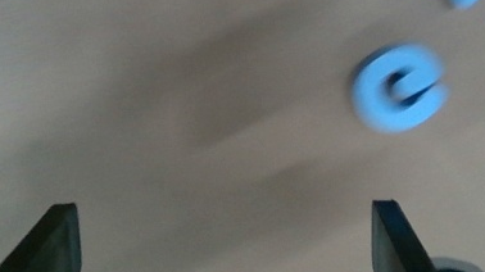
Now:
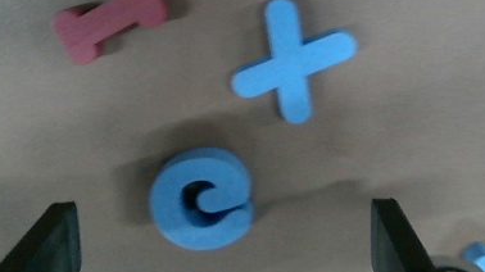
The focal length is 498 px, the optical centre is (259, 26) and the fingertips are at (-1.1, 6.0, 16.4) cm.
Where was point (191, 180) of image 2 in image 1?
[391, 69]
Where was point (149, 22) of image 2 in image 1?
out of view
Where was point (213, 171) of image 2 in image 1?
[407, 59]
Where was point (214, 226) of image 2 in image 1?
[414, 105]
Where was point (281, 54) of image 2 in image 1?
out of view
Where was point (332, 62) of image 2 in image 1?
out of view
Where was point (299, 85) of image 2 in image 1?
out of view
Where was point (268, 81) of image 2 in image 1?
out of view
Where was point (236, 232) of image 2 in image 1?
[433, 107]
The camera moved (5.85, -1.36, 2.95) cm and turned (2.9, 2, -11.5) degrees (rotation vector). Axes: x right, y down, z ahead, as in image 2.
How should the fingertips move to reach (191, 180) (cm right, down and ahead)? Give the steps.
Match in image 1: (391, 69)
Lens distortion: small
Without the rotation = (391, 69) rotated by (-2.9, -2, 11.5) degrees = (360, 118)
Parallax in x = 360 - 191 = 169 px
Pixels from centre = 360 - 259 = 101 px
Depth = (focal length * move right - pixels from centre * move ahead) / parallax = (498 * 5.85 - 101 * 2.95) / 169 = (2913.3 - 297.95) / 169 = 2615.35 / 169 = 15.5 cm
Right of the camera = (x - centre x) * depth / focal length = (191 - 259) * 15.5 / 498 = -2.1 cm
Down from the camera = (y - centre y) * depth / focal length = (180 - 26) * 15.5 / 498 = 4.8 cm
Offset = (right, down, depth) - fingertips = (-2.1, 4.8, 15.5) - (-1.1, 6.0, 16.4) = (-1.0, -1.2, -0.9) cm
Would the fingertips close on that exact spot? maybe
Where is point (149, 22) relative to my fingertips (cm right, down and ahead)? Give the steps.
Match in image 1: out of view, so can't triangulate
Depth: about 14.4 cm
Right of the camera = (x - centre x) * depth / focal length = (149 - 259) * 14.4 / 498 = -3.2 cm
Down from the camera = (y - centre y) * depth / focal length = (22 - 26) * 14.4 / 498 = -0.1 cm
Offset = (right, down, depth) - fingertips = (-3.2, -0.1, 14.4) - (-1.1, 6.0, 16.4) = (-2.1, -6.1, -2.0) cm
Would the fingertips close on that exact spot? no
